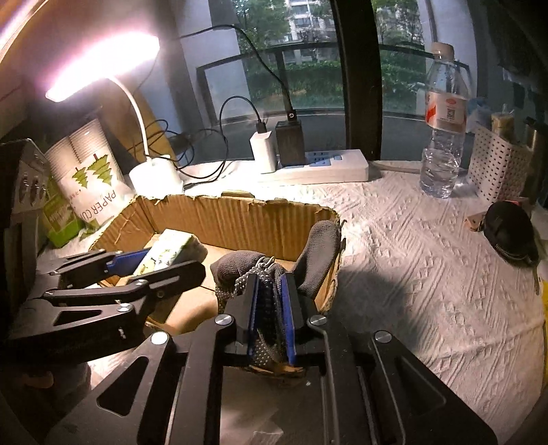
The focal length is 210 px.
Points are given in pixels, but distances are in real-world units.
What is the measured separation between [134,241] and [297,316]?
26.1cm

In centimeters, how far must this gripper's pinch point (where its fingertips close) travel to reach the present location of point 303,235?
6.8

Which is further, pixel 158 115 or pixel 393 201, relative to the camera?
pixel 158 115

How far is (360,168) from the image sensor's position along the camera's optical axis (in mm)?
290

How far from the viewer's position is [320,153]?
337mm

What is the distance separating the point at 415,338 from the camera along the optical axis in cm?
12.3

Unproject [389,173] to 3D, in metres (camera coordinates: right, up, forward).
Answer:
(0.198, 0.084, 0.307)

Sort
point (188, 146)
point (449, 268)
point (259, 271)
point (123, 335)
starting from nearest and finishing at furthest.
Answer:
point (123, 335), point (259, 271), point (449, 268), point (188, 146)

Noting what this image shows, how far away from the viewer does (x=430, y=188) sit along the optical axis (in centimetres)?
24.3

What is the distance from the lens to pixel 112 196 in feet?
1.099

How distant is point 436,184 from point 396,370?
293mm

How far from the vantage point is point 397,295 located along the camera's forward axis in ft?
0.516

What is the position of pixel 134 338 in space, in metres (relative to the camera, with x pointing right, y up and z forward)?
(-0.061, -0.051, 0.069)

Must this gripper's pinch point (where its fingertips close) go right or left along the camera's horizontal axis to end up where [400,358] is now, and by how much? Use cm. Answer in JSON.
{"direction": "right", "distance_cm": 4.4}

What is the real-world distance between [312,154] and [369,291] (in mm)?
246

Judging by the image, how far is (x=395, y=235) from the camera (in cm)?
20.9

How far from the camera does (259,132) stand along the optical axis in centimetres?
30.5

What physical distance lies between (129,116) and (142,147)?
0.090 m

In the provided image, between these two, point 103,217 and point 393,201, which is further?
point 103,217

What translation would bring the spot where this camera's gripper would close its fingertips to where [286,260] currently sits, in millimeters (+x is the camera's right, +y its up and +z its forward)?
(15, 0, 82)

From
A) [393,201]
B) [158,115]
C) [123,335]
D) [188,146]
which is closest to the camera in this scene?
[123,335]

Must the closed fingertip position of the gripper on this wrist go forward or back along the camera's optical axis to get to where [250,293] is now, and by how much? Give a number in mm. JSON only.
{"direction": "back", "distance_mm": 31}

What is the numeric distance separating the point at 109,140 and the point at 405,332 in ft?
2.143

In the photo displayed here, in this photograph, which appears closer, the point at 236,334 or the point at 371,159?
the point at 236,334

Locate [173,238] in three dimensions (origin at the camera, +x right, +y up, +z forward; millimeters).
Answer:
(-70, -10, 140)

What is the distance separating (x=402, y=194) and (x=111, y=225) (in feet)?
1.310

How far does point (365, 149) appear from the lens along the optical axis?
0.379 meters
